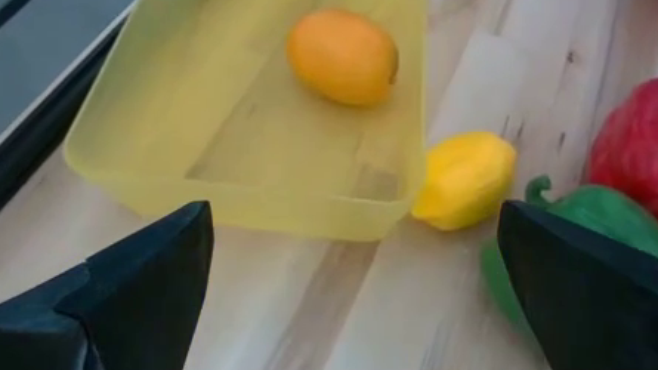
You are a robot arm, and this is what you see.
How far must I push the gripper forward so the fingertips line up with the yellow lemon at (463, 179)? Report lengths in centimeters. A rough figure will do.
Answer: 14 centimeters.
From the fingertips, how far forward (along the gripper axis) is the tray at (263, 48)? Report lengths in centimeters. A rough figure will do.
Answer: 28 centimeters.
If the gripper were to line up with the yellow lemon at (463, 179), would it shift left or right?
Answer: Right.
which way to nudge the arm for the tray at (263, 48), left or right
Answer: Left.
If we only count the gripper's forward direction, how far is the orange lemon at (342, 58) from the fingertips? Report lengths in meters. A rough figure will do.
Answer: 0.20 meters.
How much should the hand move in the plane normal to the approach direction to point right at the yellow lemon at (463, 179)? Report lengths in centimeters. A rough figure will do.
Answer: 7 centimeters right, 5 centimeters down.
